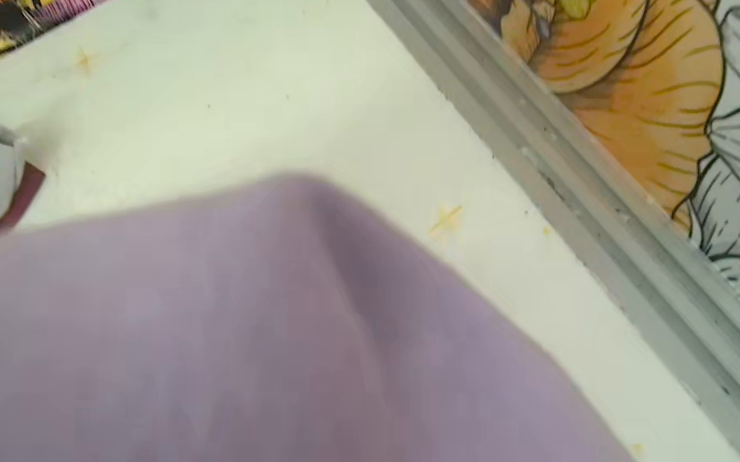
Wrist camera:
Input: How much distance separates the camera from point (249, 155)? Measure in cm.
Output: About 37.0 centimetres from the camera.
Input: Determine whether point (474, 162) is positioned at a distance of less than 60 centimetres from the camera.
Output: yes
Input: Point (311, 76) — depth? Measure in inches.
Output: Maybe 15.8 inches.
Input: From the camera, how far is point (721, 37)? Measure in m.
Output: Depth: 0.297 metres.
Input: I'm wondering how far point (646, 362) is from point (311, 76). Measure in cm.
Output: Just about 26.8 centimetres.
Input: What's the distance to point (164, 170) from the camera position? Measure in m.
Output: It's roughly 0.370 metres from the lens.
